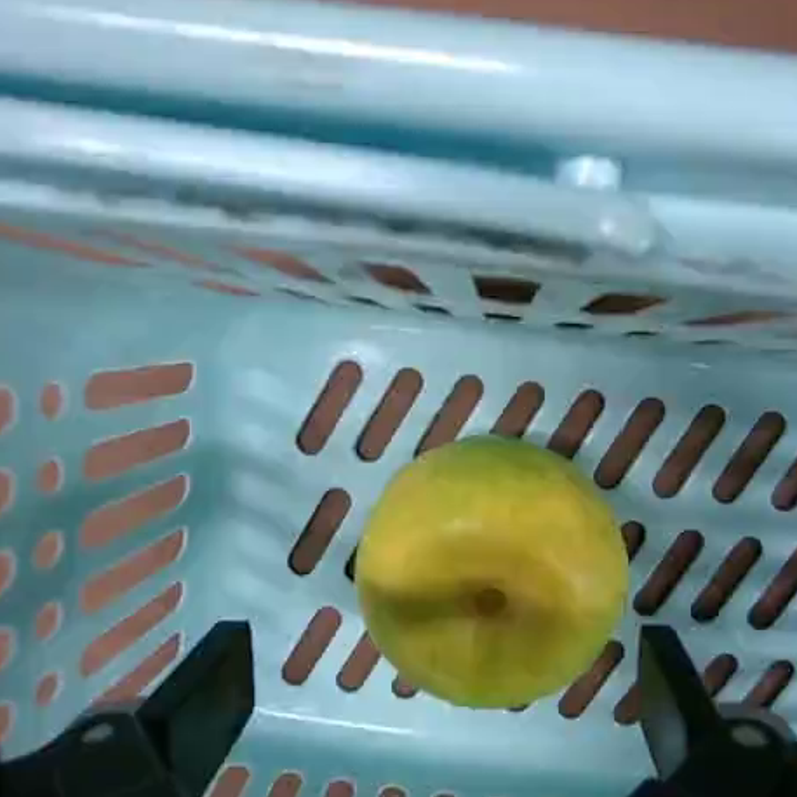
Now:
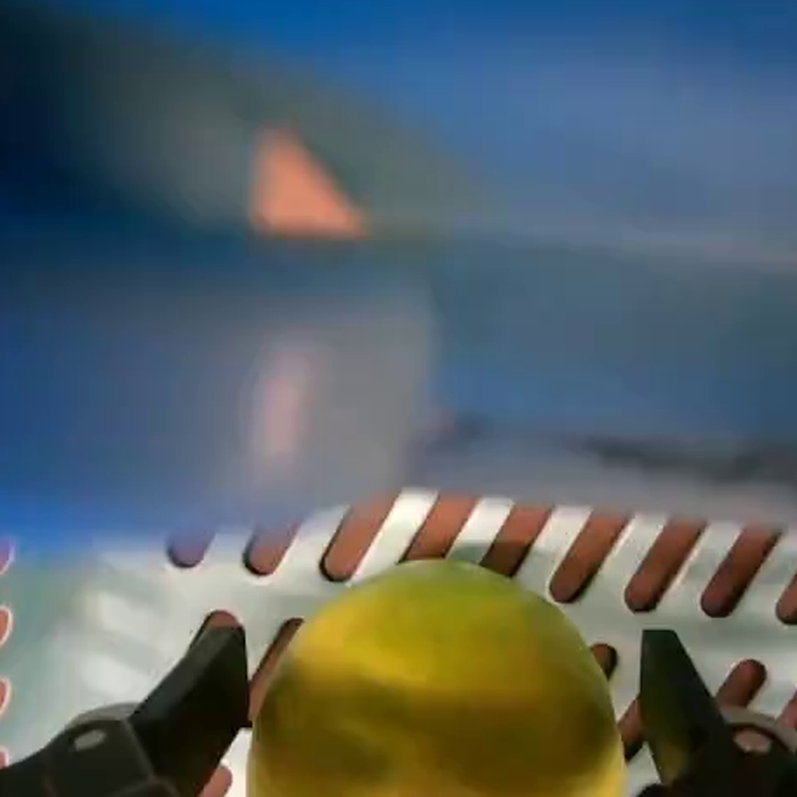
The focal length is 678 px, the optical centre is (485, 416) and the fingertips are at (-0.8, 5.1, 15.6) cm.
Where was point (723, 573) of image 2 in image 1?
[730, 468]
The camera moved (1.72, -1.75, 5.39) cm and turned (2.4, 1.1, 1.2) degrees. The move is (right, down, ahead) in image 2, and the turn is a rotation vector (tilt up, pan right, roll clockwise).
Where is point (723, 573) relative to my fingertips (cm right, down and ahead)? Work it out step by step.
Same point in image 1: (730, 468)
Lens distortion: small
Corrected for the turn = (730, 468) rotated by (-2.4, -1.1, -1.2) degrees = (718, 491)
Shift in y = 491 − 573 = -82 px
Pixels from centre = 491 − 416 = 75 px
Depth = (focal length × move down − pixels from centre × move ahead) / shift = (678 × (-1.75) − 75 × 5.39) / (-82) = (-1186.5 − 404.25) / (-82) = -1590.75 / (-82) = 19.4 cm
Right of the camera = (x − centre x) × depth / focal length = (723 − 485) × 19.4 / 678 = 6.8 cm
Down from the camera = (y − centre y) × depth / focal length = (573 − 416) × 19.4 / 678 = 4.5 cm
Offset = (right, down, depth) − fingertips = (6.8, 4.5, 19.4) − (-0.8, 5.1, 15.6) = (7.6, -0.6, 3.8) cm
Would closing now pinch that exact spot? no
